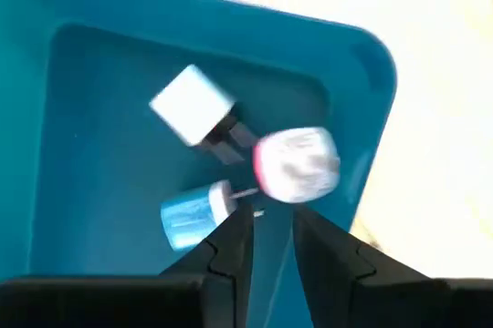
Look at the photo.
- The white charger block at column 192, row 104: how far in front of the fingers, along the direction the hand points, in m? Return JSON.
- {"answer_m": 0.042}
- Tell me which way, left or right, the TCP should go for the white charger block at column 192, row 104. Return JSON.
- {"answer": "left"}
